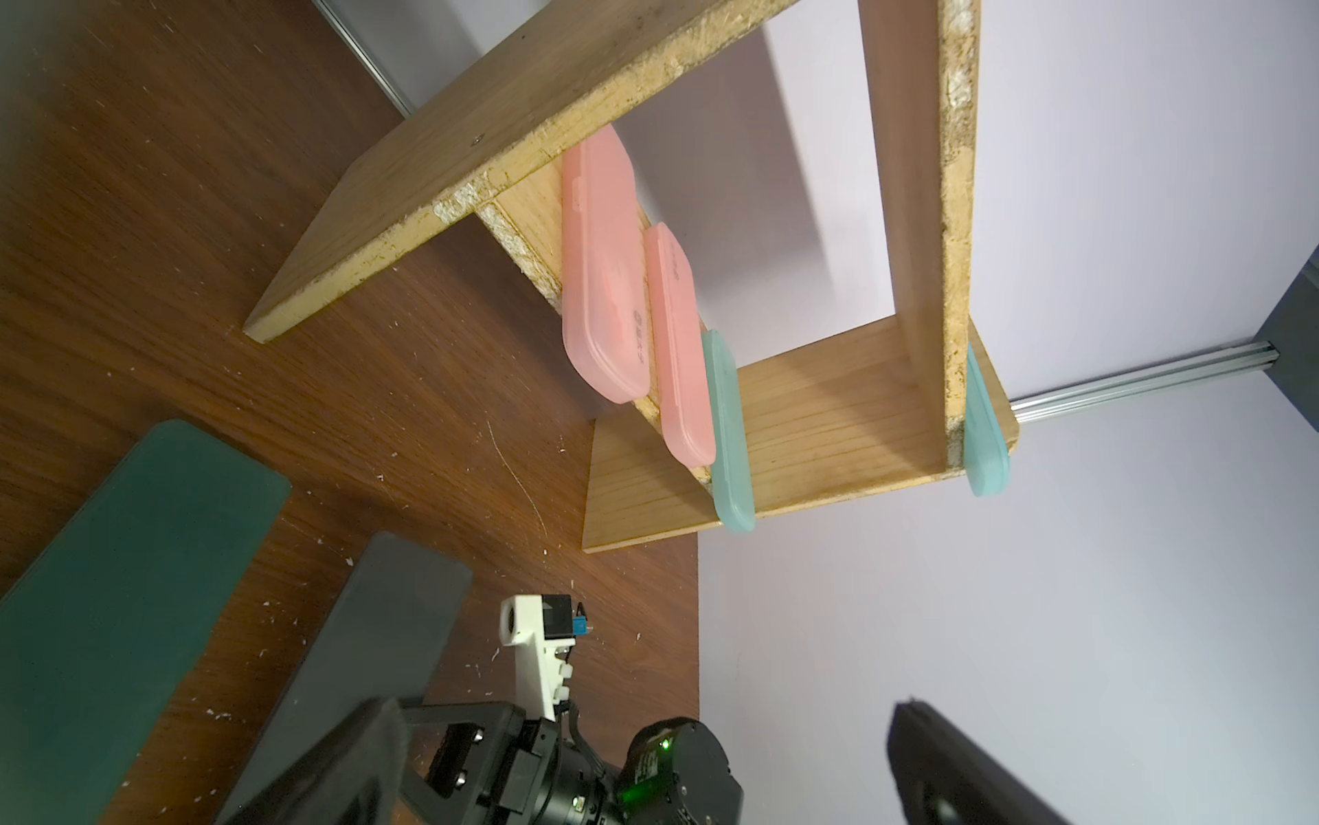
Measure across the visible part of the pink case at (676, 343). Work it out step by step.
Actual size ~ 21.3 cm
Edges: (662, 223), (692, 467)
Size in pixels = sqrt((692 - 662)**2 + (467 - 223)**2) = 246 px
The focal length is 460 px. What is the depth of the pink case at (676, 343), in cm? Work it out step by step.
Depth = focal length * actual size / size in pixels = 460 * 21.3 / 246 = 39.8 cm
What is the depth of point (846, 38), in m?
0.451
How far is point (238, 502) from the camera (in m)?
0.268
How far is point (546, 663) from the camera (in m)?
0.324
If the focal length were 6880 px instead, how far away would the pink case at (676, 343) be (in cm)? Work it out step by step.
Depth = focal length * actual size / size in pixels = 6880 * 21.3 / 246 = 595.7 cm
